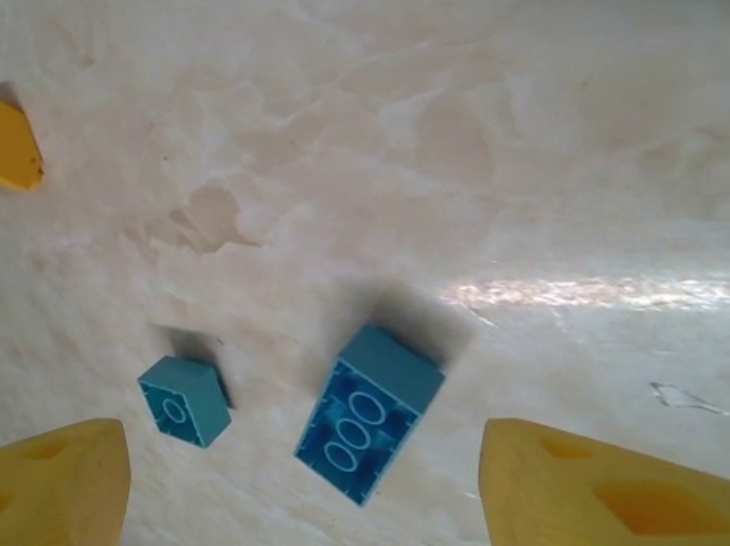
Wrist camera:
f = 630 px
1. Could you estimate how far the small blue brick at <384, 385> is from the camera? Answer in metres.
roughly 0.191 metres
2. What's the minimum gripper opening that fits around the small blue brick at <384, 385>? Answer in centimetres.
roughly 3.1 centimetres
